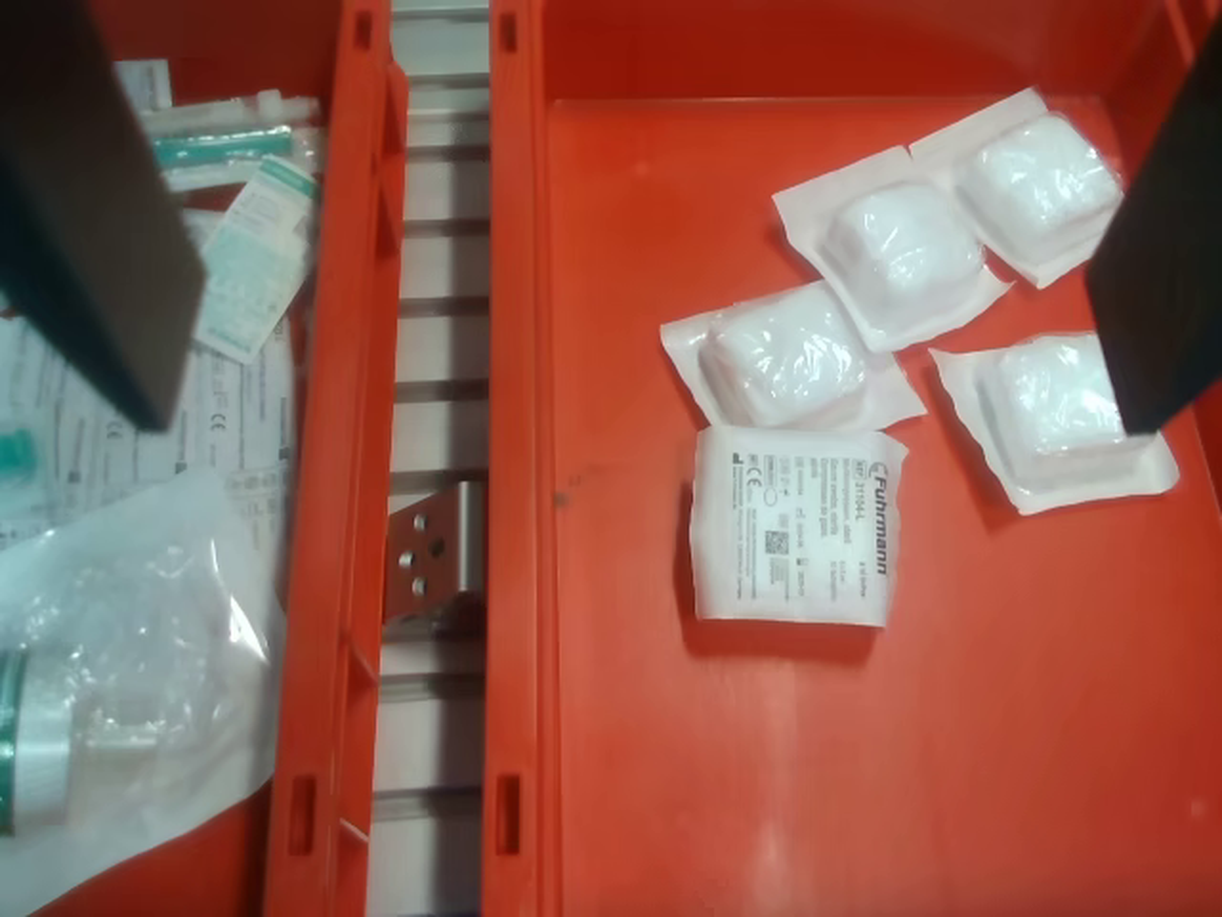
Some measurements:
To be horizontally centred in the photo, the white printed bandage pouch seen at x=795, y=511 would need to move left.
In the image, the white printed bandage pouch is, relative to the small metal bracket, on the right.
